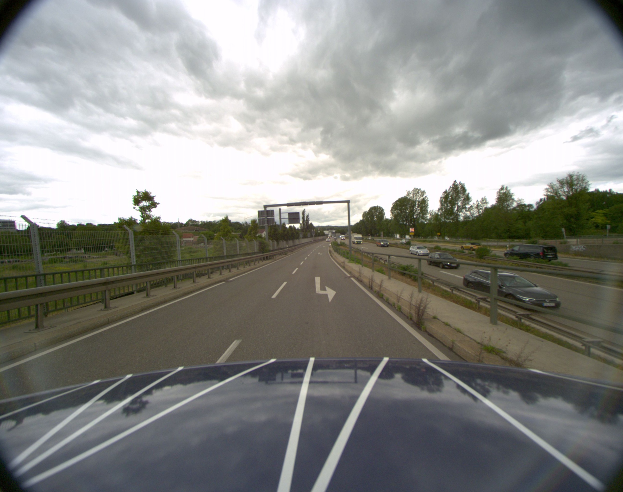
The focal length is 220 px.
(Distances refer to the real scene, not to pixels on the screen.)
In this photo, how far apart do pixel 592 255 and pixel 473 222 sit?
45.2m

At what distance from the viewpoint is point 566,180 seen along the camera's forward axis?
41.0 m

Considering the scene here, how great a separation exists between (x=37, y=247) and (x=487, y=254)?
109ft

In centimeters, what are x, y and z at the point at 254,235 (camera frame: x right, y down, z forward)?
(-673, -149, 2534)

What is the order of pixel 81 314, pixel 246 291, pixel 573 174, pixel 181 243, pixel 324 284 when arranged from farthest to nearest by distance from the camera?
pixel 573 174 > pixel 181 243 > pixel 324 284 > pixel 246 291 > pixel 81 314

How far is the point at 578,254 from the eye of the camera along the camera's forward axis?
92.5ft

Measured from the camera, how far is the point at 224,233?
17556mm

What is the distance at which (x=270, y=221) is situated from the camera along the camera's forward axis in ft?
97.5

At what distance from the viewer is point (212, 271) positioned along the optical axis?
1260 cm

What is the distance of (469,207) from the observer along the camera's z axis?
6801 cm

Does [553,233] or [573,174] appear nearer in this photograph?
[573,174]

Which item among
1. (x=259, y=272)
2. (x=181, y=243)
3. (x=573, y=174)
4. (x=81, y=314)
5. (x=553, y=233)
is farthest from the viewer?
(x=553, y=233)

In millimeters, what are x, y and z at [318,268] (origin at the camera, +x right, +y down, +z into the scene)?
(387, 1452, 15504)

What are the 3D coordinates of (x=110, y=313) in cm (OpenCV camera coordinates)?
(-525, 167, 568)

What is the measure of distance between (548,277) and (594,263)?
500 inches

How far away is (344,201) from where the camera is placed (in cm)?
2868

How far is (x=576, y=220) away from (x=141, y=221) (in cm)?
6506

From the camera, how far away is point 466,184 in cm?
7010

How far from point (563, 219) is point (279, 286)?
59014mm

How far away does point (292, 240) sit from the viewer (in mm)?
47043

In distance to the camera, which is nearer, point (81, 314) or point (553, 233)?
point (81, 314)

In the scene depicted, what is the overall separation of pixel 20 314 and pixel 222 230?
14407mm

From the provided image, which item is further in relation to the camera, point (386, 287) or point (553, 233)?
point (553, 233)
